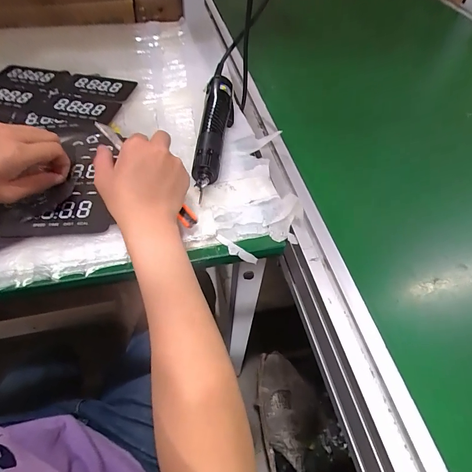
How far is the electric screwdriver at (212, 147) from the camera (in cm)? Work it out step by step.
Opposite edges: (222, 75), (199, 203)
Actual span across the line of sight ≈ 17.3 cm
Span in pixels = √((222 − 199)² + (203 − 75)²) = 130 px
Focal length ≈ 330 px
Distance = focal length × actual span ÷ span in pixels = 330 × 17.3 ÷ 130 = 43.9 cm
